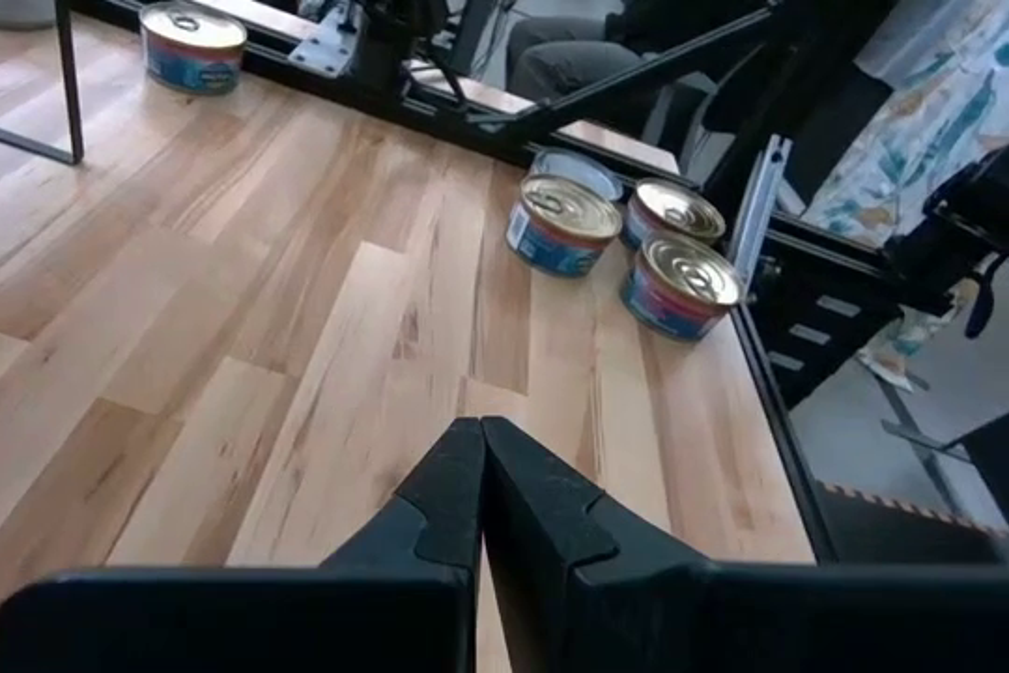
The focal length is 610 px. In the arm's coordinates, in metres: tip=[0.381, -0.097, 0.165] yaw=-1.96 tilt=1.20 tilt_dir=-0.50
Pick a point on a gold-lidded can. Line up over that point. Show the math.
Gold-lidded can: pixel (681, 288)
Spot straight below the gripper: below the image
Error right in the image ≈ 0.218 m
Error up in the image ≈ 0.290 m
Image right, in the arm's axes = (cos(yaw), sin(yaw)) = (cos(-1.96), sin(-1.96)) = (-0.379, -0.925)
Image up, in the arm's axes = (-sin(yaw), cos(yaw)) = (0.925, -0.379)
Move = error right × image right + error up × image up = 0.218 × (-0.379, -0.925) + 0.290 × (0.925, -0.379) = (0.186, -0.312) m
Goal = tip + move = (0.381, -0.097) + (0.186, -0.312) = (0.567, -0.409) m
Length of the move = √(0.186² + (-0.312)²) = 0.363 m
Lined up already (within 0.02 m)? 0.363 ≥ 0.02, so no
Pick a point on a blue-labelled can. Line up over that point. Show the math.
Blue-labelled can: pixel (565, 223)
Spot straight below the gripper: below the image
Error right in the image ≈ 0.132 m
Error up in the image ≈ 0.337 m
Image right, in the arm's axes = (cos(yaw), sin(yaw)) = (cos(-1.96), sin(-1.96)) = (-0.379, -0.925)
Image up, in the arm's axes = (-sin(yaw), cos(yaw)) = (0.925, -0.379)
Move = error right × image right + error up × image up = 0.132 × (-0.379, -0.925) + 0.337 × (0.925, -0.379) = (0.262, -0.250) m
Goal = tip + move = (0.381, -0.097) + (0.262, -0.250) = (0.643, -0.347) m
Length of the move = √(0.262² + (-0.250)²) = 0.362 m
Lined up already (within 0.02 m)? 0.362 ≥ 0.02, so no
